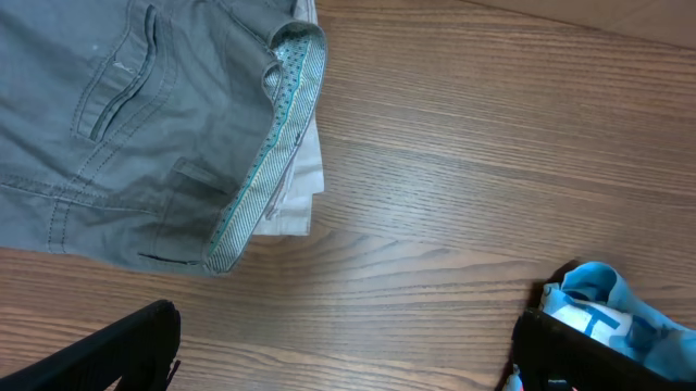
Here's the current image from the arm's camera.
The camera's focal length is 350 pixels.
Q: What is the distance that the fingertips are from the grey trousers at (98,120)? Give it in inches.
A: 9.8 in
